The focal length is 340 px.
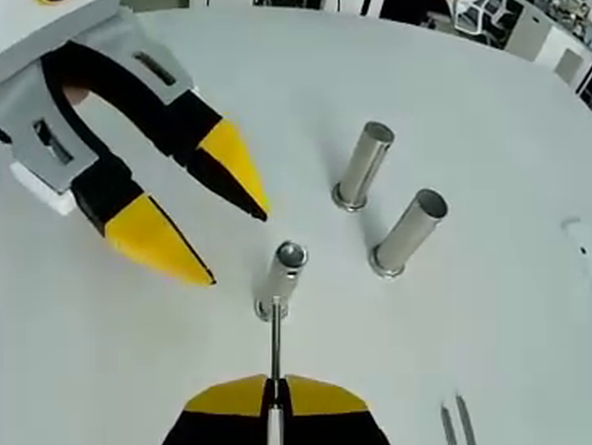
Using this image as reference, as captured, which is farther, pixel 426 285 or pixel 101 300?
pixel 426 285

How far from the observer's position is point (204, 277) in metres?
0.133

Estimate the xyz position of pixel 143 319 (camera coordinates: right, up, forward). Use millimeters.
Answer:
(-83, -54, 169)

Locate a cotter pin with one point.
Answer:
(272,345)

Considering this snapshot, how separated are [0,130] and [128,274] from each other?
0.368 ft

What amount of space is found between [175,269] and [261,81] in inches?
9.83

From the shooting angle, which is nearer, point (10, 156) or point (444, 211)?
point (444, 211)

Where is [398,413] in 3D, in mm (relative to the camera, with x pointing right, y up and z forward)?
(61, -106, 166)

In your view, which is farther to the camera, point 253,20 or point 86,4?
point 253,20

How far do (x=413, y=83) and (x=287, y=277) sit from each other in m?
0.344

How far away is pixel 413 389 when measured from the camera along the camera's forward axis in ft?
0.577

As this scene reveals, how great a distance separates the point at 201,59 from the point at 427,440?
1.275 ft

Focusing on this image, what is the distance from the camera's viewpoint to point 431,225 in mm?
173

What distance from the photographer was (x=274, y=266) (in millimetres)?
145

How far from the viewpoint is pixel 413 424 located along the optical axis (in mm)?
163

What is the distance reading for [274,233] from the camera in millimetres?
219

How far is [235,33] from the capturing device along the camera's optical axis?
0.380 m

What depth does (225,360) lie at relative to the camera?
0.167m
